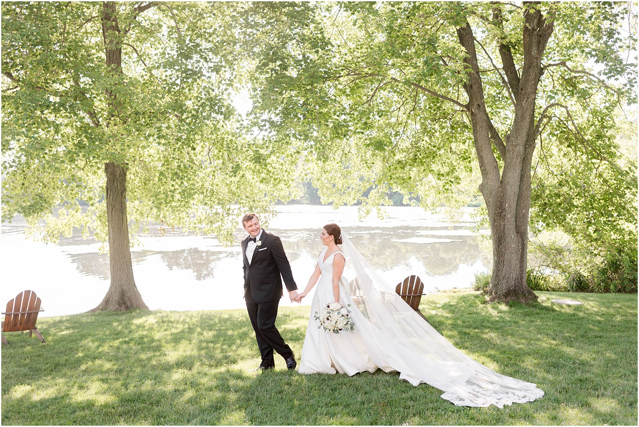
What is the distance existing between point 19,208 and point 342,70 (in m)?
8.17

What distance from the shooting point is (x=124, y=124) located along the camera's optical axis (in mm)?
10469

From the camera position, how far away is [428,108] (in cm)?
1269

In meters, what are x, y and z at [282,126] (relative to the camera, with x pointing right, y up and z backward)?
(-0.76, 1.79, -9.49)

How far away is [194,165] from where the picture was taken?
38.0ft

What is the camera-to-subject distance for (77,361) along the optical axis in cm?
730

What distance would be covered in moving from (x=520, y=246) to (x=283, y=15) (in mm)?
7842

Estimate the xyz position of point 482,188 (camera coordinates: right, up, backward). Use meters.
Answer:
(4.16, 0.64, -11.79)

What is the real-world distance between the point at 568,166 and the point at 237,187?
998 cm

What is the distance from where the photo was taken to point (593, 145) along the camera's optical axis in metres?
12.4

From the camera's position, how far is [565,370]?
6129mm

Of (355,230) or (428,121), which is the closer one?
(428,121)

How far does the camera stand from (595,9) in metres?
9.27

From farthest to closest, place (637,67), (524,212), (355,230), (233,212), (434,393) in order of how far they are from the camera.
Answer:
(355,230) > (233,212) > (524,212) > (637,67) > (434,393)

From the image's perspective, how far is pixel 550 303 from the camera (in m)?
11.2

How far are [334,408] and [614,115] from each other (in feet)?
41.4

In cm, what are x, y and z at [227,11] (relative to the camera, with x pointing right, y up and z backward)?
(-223, 491, -1122)

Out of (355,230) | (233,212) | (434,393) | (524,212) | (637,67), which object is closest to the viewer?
(434,393)

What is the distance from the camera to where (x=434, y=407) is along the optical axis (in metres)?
4.96

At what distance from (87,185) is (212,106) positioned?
600 cm

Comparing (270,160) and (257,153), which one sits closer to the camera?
(257,153)

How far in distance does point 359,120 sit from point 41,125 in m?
6.84

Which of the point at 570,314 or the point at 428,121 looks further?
the point at 428,121
